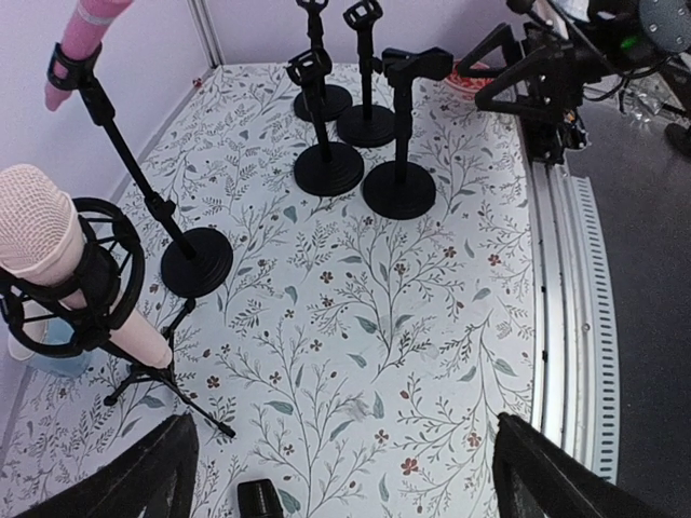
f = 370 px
How do the point at <377, 278> and the cream microphone at pixel <38, 231> compare, which is closer to the camera?
Answer:
cream microphone at pixel <38, 231>
Hey, which is nearer the camera, the point at <114, 396> or the point at <261, 112>?
Answer:
point at <114, 396>
how far away is the point at <541, 206> from the camera in this shot
In centimeters, please. Leave out the unit.
Answer:
51.3
The point at <411, 37> further away than the point at <54, 416>?
Answer:
Yep.
